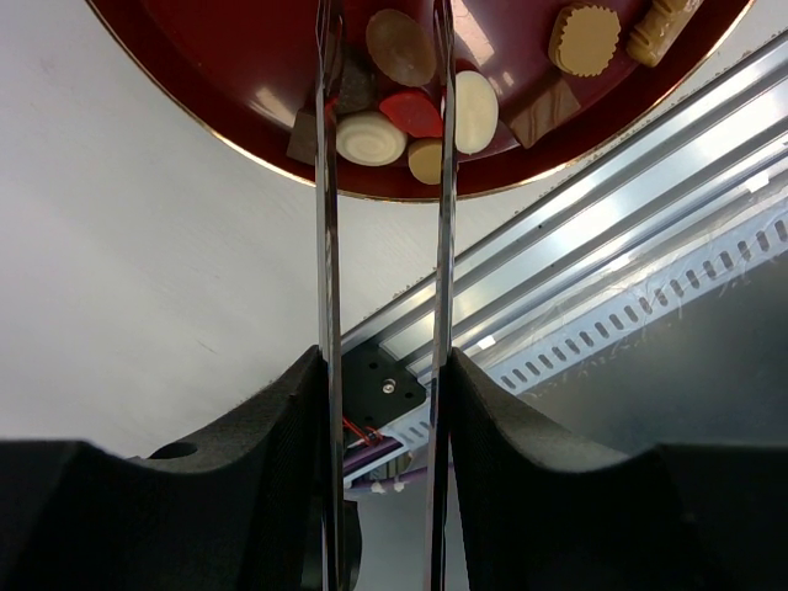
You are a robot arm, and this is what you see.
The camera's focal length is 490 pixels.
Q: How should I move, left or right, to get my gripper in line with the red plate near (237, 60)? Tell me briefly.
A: It's left for the red plate.
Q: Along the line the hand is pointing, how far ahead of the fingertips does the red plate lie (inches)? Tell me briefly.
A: Close to 6.0 in.
